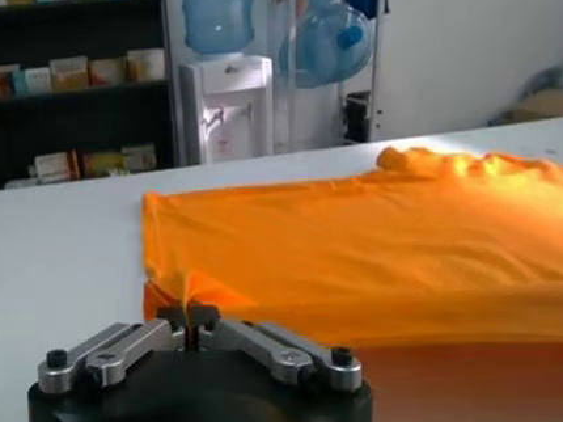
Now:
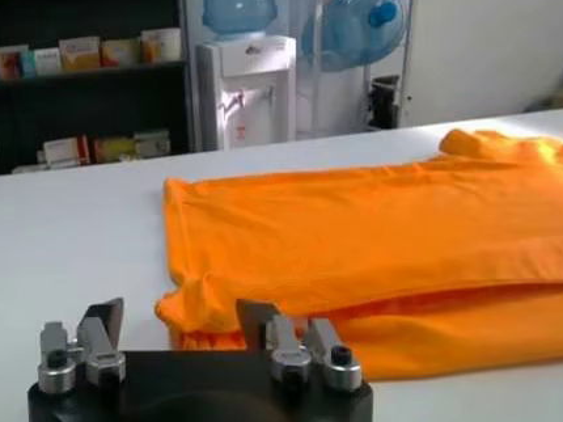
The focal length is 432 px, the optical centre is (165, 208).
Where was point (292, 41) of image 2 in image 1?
[268, 61]
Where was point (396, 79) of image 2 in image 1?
[367, 94]
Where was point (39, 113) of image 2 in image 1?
[31, 129]
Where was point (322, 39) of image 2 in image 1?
[296, 59]
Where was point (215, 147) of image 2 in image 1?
[198, 160]
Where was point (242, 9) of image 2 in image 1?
[221, 32]
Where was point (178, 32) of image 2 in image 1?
[162, 52]
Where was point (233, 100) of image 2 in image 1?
[214, 116]
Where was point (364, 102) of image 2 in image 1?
[339, 116]
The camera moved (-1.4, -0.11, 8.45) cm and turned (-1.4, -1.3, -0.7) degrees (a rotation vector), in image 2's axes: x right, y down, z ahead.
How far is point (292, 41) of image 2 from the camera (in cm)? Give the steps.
Same point in image 1: (268, 61)
Lens distortion: small
With the camera's turn undone = (268, 61) rotated by (1.4, 1.3, 0.7) degrees = (281, 50)
Parallax in x = 281 - 292 = -11 px
Pixels from centre = 281 - 165 = 116 px
Depth = (focal length * move right - pixels from centre * move ahead) / parallax = (432 * (-1.4) - 116 * 8.45) / (-11) = (-604.8 - 980.2) / (-11) = -1585 / (-11) = 144.1 cm
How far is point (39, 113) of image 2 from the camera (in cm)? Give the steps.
Same point in image 1: (31, 129)
Lens distortion: small
With the camera's turn undone = (31, 129) rotated by (1.4, 1.3, 0.7) degrees = (42, 117)
Parallax in y = 117 - 113 = 4 px, too small to triangulate
Depth by eye: about 181.1 cm
